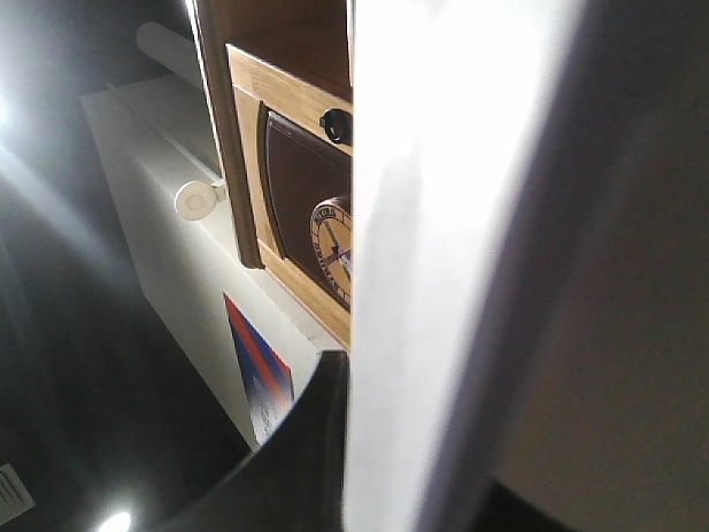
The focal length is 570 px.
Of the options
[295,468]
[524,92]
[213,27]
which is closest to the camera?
[524,92]

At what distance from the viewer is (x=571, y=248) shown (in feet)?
0.205

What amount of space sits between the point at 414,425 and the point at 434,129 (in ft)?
0.139

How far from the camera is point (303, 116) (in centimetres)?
84.3

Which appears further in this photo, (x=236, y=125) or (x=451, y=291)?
(x=236, y=125)

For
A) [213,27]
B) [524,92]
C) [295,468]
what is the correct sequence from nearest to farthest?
[524,92], [295,468], [213,27]

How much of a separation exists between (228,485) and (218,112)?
3.313ft

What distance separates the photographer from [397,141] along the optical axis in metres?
0.066

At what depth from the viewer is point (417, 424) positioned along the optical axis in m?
0.080

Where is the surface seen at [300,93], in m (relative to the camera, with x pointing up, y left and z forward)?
(0.255, 0.079, 0.834)

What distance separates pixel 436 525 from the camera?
0.062m

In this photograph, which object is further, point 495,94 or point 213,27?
point 213,27

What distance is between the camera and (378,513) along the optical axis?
0.229 ft

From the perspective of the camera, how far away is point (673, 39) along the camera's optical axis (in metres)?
0.067

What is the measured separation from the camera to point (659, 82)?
7.0 cm

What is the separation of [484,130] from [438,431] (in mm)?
43

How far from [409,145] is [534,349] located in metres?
0.032

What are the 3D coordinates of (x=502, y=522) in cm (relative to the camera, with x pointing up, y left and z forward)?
(-2.7, -1.6, 6.2)

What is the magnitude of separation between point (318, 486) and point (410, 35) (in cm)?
5.4

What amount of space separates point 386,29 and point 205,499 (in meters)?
0.059

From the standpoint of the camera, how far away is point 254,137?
3.192 ft

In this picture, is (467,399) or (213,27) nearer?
(467,399)

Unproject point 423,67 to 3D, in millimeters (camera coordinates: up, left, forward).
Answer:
(22, -7, 61)
